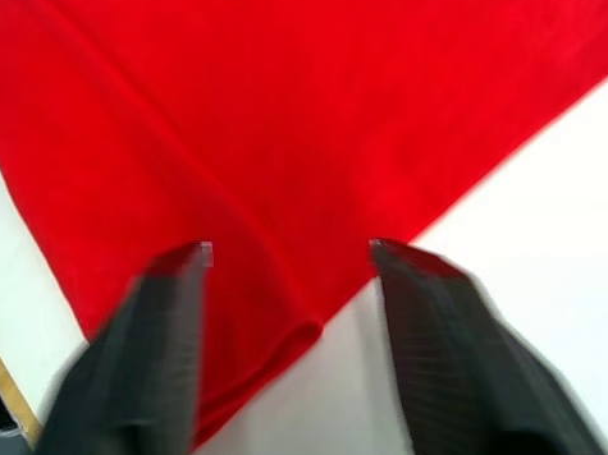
- Tell me how far into the scene the spot at pixel (201, 101) sits, measured from the camera.
- approximately 14.7 cm
- Tell me how far into the scene the spot at pixel (62, 78) sits, measured from the camera.
- approximately 16.7 cm
- Tell me how far into the scene the spot at pixel (554, 0) sits, measured from the camera.
- approximately 13.9 cm
- Tell me how far into the scene the spot at pixel (286, 99) sits, measured from the camera.
- approximately 13.9 cm
- Tell me how far into the scene the spot at pixel (252, 9) sits, measured from the camera.
- approximately 16.1 cm
